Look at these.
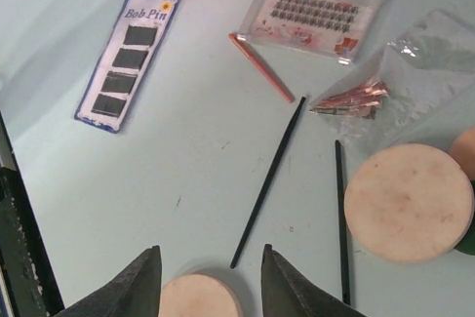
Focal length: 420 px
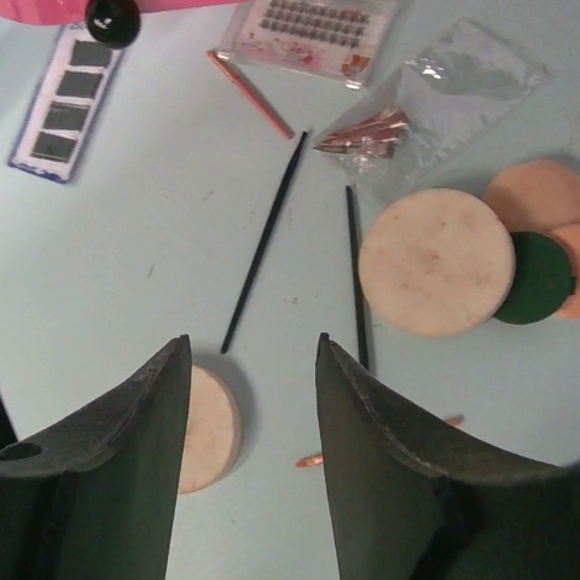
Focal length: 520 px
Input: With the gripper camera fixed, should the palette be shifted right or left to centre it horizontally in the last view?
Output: right
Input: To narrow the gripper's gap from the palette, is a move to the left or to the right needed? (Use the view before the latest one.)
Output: right
